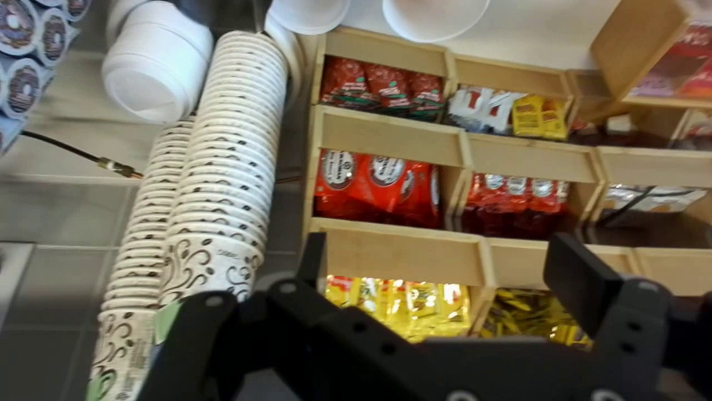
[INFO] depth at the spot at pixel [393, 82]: 47.4 cm
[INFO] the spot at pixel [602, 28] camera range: 48.7 cm
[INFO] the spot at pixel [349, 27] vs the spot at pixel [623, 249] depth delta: 7.5 cm
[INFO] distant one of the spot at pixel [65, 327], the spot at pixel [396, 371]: the spot at pixel [65, 327]
